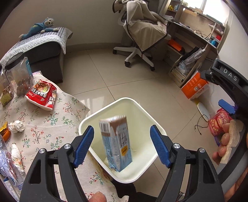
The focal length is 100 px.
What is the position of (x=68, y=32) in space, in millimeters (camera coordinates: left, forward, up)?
(529, 632, 689)

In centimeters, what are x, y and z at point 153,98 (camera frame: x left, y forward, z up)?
(-26.3, 78.5, 3.8)

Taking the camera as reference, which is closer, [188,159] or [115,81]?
[188,159]

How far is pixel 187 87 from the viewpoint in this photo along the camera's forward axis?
0.93 m

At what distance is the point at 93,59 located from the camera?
3.067ft

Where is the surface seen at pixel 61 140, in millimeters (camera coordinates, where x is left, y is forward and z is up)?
(161, 203, -100)

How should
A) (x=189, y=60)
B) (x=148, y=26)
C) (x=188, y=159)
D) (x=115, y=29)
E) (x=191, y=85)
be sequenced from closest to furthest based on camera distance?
(x=188, y=159) < (x=148, y=26) < (x=189, y=60) < (x=191, y=85) < (x=115, y=29)

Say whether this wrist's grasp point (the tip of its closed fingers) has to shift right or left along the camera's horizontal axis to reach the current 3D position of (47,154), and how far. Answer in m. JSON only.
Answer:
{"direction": "left", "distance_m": 0.067}

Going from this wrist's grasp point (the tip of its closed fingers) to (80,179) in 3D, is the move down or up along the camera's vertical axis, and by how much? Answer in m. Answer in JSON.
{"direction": "down", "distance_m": 0.147}

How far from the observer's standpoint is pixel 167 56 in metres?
1.38

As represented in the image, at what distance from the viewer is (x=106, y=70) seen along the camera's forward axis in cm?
85.2

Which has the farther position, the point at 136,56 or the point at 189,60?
the point at 136,56

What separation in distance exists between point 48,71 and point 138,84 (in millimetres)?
746

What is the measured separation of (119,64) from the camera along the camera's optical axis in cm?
97.7

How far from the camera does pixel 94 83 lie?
2.368ft

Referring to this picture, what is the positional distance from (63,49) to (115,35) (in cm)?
94.0

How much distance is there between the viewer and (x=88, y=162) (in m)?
0.19

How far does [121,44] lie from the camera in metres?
1.22

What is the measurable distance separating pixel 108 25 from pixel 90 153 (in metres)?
1.33

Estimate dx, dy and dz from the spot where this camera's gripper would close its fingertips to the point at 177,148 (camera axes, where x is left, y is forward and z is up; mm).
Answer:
(-49, -64, -5)

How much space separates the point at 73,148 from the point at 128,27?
0.84 meters

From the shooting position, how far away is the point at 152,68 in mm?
1050

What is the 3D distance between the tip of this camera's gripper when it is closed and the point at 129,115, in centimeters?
25.7

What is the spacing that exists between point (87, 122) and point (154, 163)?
481 millimetres

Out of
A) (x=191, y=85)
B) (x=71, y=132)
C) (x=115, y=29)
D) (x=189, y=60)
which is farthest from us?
(x=115, y=29)

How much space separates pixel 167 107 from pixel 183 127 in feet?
0.76

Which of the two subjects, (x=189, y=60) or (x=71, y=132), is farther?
(x=189, y=60)
